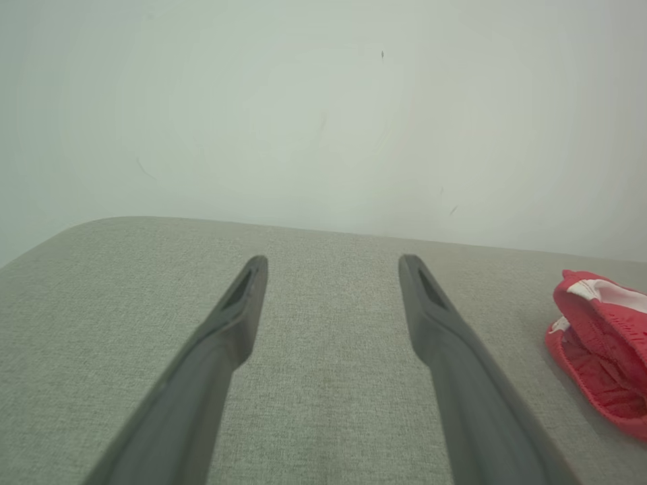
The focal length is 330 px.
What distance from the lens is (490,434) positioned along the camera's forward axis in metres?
0.056

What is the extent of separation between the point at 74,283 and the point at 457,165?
0.584m

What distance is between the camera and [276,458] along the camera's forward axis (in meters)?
0.183

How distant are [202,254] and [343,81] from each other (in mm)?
363

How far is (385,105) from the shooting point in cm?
55.2

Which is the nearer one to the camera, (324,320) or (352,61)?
(324,320)

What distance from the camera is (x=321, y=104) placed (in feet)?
1.809

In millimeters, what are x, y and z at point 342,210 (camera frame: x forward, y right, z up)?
(626, 37, 61)

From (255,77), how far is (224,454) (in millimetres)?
528

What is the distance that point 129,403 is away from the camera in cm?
20.3

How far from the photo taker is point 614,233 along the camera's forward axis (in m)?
0.638

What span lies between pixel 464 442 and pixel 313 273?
0.288m

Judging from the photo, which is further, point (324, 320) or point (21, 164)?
point (21, 164)

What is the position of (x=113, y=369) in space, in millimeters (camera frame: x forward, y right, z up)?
(224, -147, -89)

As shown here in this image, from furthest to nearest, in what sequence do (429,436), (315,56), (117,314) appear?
(315,56)
(117,314)
(429,436)

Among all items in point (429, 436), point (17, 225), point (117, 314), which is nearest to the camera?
point (429, 436)

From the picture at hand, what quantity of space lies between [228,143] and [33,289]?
36.6 cm

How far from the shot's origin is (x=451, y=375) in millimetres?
69

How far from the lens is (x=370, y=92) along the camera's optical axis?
54.4 centimetres

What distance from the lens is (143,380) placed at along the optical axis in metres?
0.219

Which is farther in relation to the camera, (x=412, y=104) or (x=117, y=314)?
(x=412, y=104)

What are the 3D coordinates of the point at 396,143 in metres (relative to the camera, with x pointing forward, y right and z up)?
(0.575, 0.129, 0.173)

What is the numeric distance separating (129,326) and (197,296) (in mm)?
59
